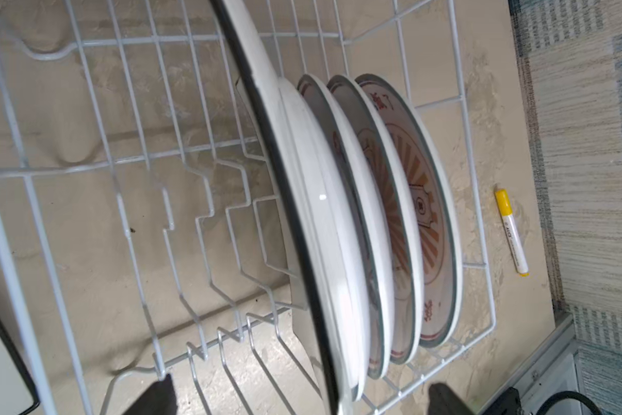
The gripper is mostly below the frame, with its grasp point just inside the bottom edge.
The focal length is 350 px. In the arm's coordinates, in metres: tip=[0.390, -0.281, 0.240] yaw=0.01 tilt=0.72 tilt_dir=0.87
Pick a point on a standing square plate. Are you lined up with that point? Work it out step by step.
Standing square plate: pixel (248, 51)
Spot straight below the gripper: (163, 287)
Error right in the picture ≈ -0.017 m (measured in the arm's xy plane; from this camera angle, the point appears right of the landing spot)
Error up in the picture ≈ 0.086 m
Picture right, in the arm's axes = (cos(yaw), sin(yaw)) = (cos(0.01), sin(0.01)) = (1.000, 0.010)
Picture up, in the arm's axes = (-sin(yaw), cos(yaw)) = (-0.010, 1.000)
Move = error right × picture right + error up × picture up = -0.017 × (1.000, 0.010) + 0.086 × (-0.010, 1.000) = (-0.018, 0.086) m
Target = tip + move = (0.390, -0.281) + (-0.018, 0.086) = (0.372, -0.195) m
Distance to move = √((-0.018)² + 0.086²) = 0.088 m
Lined up (within 0.02 m)? 0.088 ≥ 0.02, so no
